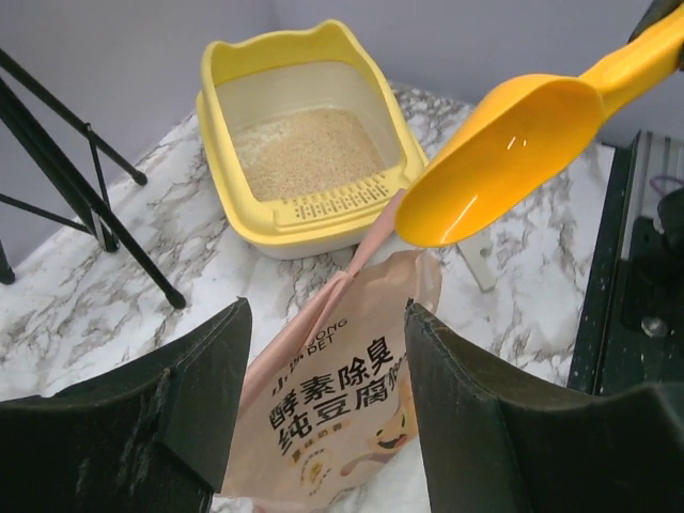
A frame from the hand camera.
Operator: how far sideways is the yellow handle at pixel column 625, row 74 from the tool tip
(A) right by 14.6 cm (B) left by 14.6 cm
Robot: (A) right by 14.6 cm
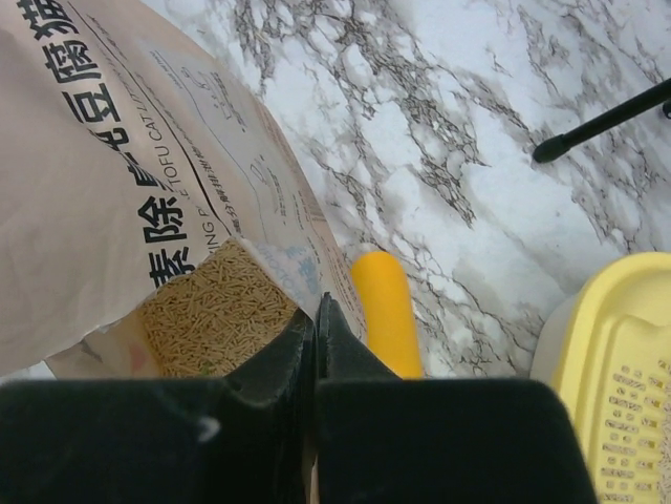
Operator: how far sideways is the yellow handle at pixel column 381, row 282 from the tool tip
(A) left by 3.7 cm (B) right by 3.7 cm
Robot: (B) right by 3.7 cm
